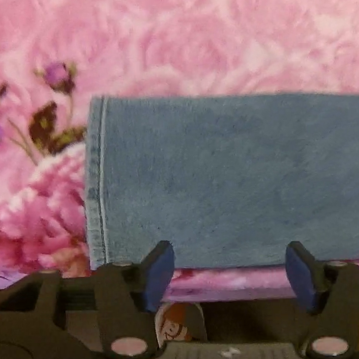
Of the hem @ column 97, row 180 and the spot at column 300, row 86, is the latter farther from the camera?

Yes

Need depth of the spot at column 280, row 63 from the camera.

0.388 metres

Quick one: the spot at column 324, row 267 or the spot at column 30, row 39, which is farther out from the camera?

The spot at column 30, row 39

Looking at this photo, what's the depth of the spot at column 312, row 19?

0.420 metres

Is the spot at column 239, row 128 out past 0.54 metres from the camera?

No

